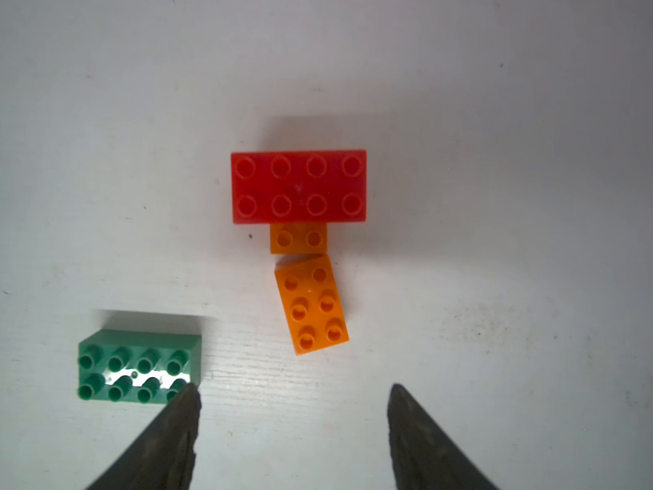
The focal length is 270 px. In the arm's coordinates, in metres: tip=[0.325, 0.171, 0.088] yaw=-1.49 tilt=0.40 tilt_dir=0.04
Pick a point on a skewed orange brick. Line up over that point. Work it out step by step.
Skewed orange brick: at (311, 304)
Spot straight below the gripper: (287, 331)
Gap right in the picture ≈ 0.014 m
Gap up in the picture ≈ 0.015 m
Picture right, in the arm's axes = (cos(yaw), sin(yaw)) = (cos(-1.49), sin(-1.49)) = (0.081, -0.997)
Picture up, in the arm's axes = (-sin(yaw), cos(yaw)) = (0.997, 0.081)
Move = gap right * picture right + gap up * picture up = 0.014 * (0.081, -0.997) + 0.015 * (0.997, 0.081) = (0.016, -0.013) m
Target = tip + move = (0.325, 0.171) + (0.016, -0.013) = (0.341, 0.158) m
Distance to move = sqrt(0.016^2 + (-0.013)^2) = 0.021 m
Lined up before the move (within 0.02 m)? 0.021 >= 0.02, so no
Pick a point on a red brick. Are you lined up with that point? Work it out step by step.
Red brick: at (300, 187)
Spot straight below the gripper: (287, 331)
Gap right in the picture ≈ 0.006 m
Gap up in the picture ≈ 0.073 m
Picture right, in the arm's axes = (cos(yaw), sin(yaw)) = (cos(-1.49), sin(-1.49)) = (0.081, -0.997)
Picture up, in the arm's axes = (-sin(yaw), cos(yaw)) = (0.997, 0.081)
Move = gap right * picture right + gap up * picture up = 0.006 * (0.081, -0.997) + 0.073 * (0.997, 0.081) = (0.073, 0.000) m
Target = tip + move = (0.325, 0.171) + (0.073, 0.000) = (0.398, 0.171) m
Distance to move = sqrt(0.073^2 + 0.000^2) = 0.073 m
Lined up (within 0.02 m)? 0.073 >= 0.02, so no
